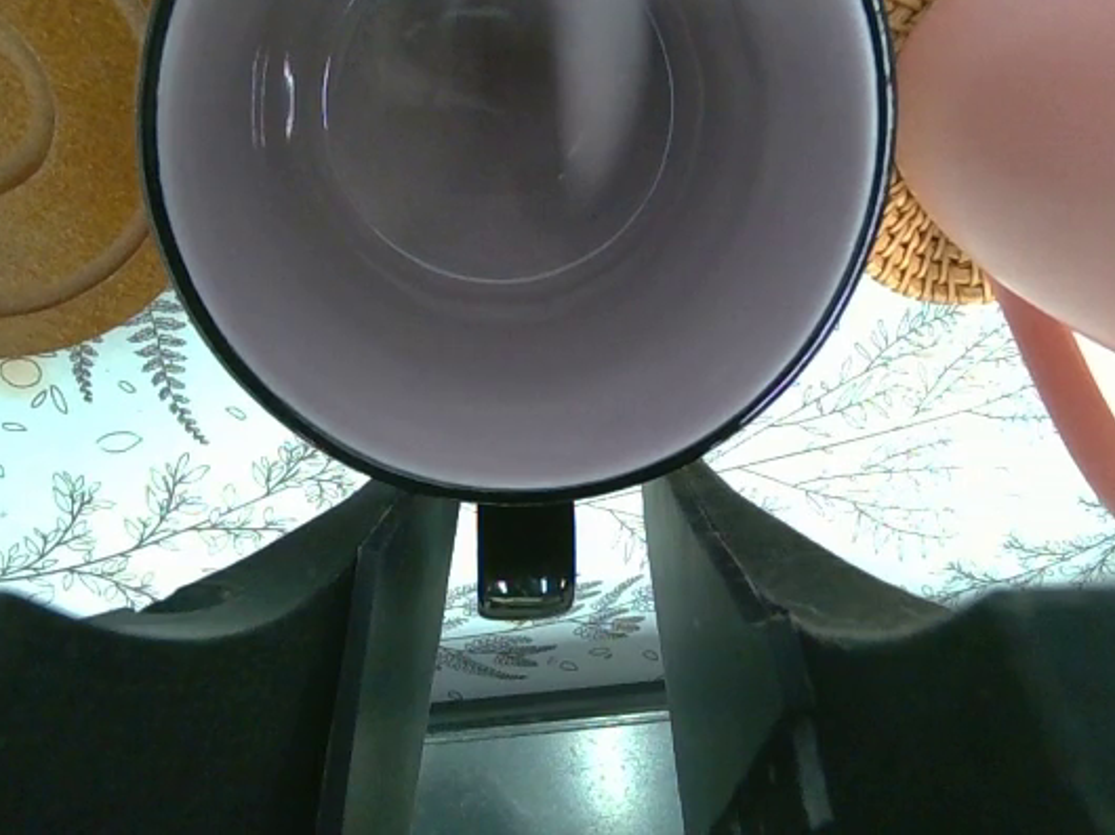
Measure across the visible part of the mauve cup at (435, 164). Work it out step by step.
Actual size ≈ 8.4 cm
Opposite edges: (144, 164), (888, 164)
Size in pixels = 888 - 144 = 744 px
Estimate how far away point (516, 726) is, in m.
0.242
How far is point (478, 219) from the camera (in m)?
0.167
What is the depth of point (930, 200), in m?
0.176
